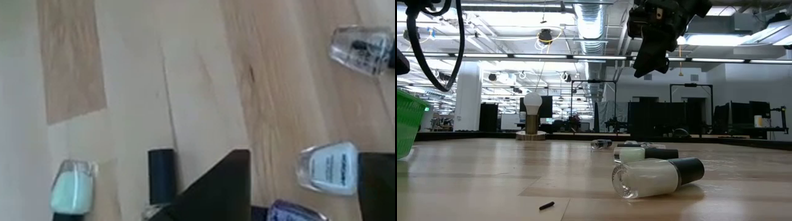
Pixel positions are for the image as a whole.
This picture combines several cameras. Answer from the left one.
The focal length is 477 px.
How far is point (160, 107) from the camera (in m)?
0.289
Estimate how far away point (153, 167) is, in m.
0.270
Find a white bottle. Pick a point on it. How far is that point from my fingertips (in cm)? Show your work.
Where the fingertips would meet: at (306, 169), depth ~ 10.9 cm
White bottle: at (326, 166), depth ~ 23.7 cm
Ahead = object depth - fingertip depth = 23.7 - 10.9 = 12.8 cm
Right of the fingertips ~ 2.2 cm
Down from the fingertips ~ 2.0 cm
Distance = sqrt(ahead**2 + right**2 + down**2) = sqrt(12.8**2 + 2.2**2 + 2.0**2) = 13.1 cm
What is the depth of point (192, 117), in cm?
28.1
